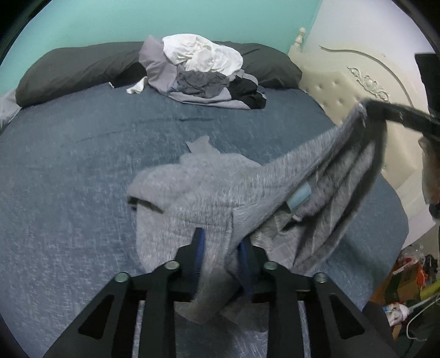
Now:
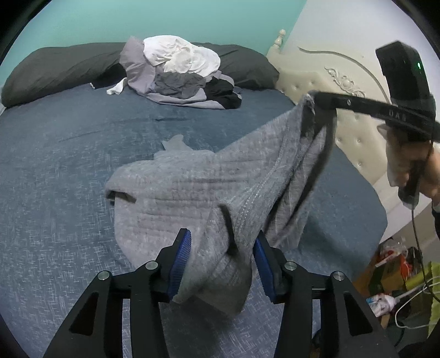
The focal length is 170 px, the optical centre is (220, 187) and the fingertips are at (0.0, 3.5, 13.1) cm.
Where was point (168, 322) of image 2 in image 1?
[191, 333]
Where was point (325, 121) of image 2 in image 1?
[374, 134]
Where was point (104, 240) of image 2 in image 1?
[125, 248]
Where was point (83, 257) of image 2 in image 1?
[101, 263]
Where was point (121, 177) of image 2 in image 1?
[144, 184]
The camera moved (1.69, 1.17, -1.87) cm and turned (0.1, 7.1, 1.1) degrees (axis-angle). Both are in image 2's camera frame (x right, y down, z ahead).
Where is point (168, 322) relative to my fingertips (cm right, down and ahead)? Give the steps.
In image 1: (191, 333)
Lens distortion: too large to triangulate
Estimated depth ≈ 19.1 cm
Right of the camera ≈ -8.0 cm
Down from the camera ≈ 20.9 cm
Offset = (right, down, depth) - fingertips = (-8.0, 20.9, 19.1) - (0.0, 3.5, 13.1) = (-8.0, 17.4, 6.0) cm
Between the fingers? no
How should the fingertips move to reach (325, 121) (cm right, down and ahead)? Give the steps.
In image 1: (374, 134)
Lens distortion: too large to triangulate
Estimated depth ≈ 14.5 cm
Right of the camera ≈ 11.1 cm
Down from the camera ≈ -7.1 cm
Offset = (right, down, depth) - fingertips = (11.1, -7.1, 14.5) - (0.0, 3.5, 13.1) = (11.1, -10.6, 1.4) cm
Between the fingers? no
